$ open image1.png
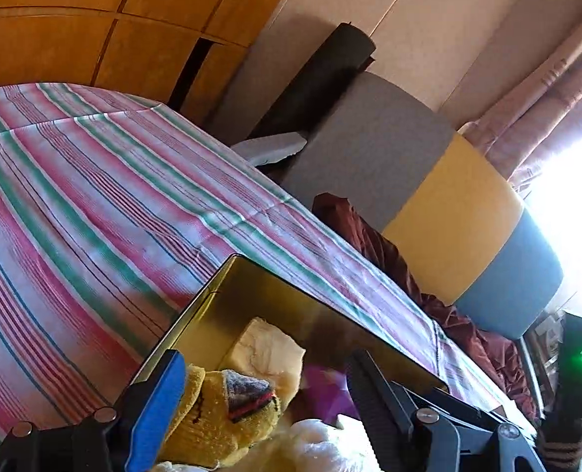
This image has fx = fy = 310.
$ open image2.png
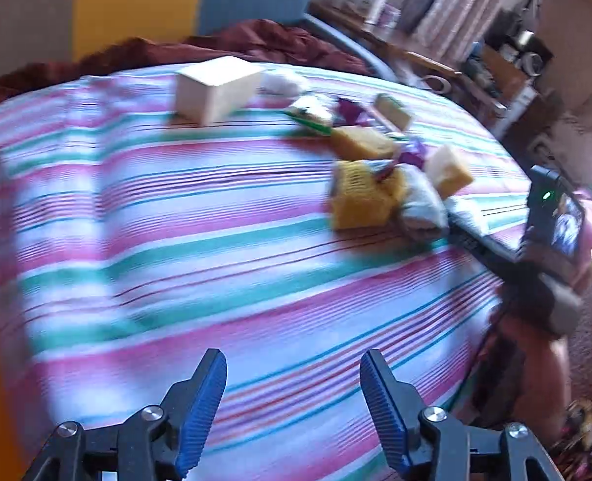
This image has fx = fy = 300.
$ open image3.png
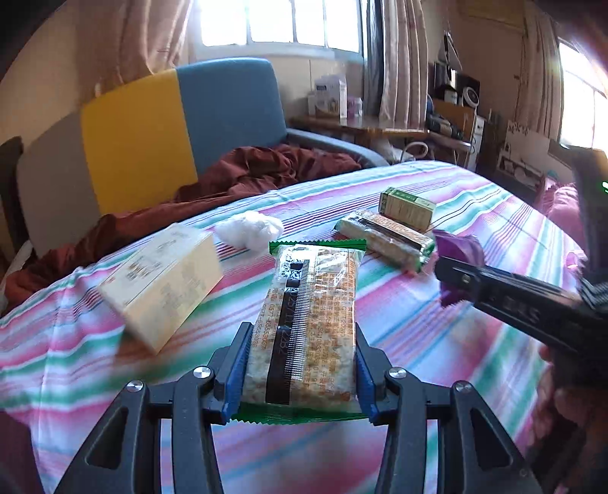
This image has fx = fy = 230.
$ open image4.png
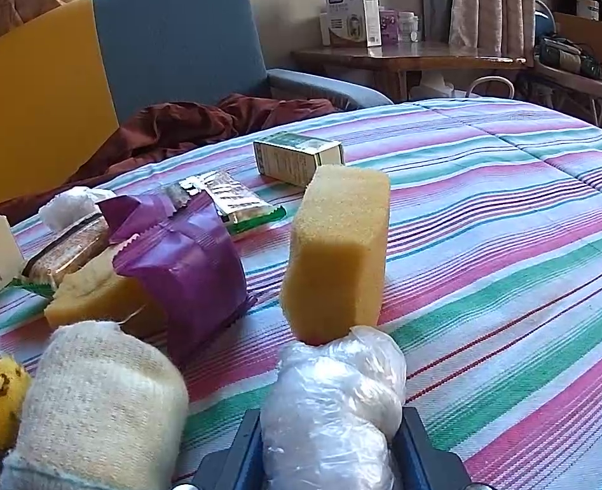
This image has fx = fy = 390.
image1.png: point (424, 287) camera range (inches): 38.6
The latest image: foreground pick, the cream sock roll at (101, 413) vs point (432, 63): cream sock roll at (101, 413)
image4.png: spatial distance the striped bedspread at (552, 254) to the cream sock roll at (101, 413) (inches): 8.8
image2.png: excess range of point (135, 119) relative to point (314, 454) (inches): 5.1
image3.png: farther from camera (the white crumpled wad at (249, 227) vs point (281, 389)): white crumpled wad at (249, 227)
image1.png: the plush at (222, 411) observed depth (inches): 5.6
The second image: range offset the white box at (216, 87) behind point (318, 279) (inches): 1.7
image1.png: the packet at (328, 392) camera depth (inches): 8.6
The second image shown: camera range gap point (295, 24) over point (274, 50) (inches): 10.3
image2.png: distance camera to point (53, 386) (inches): 4.5
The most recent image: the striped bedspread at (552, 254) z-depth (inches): 7.4
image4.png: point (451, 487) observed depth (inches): 2.7
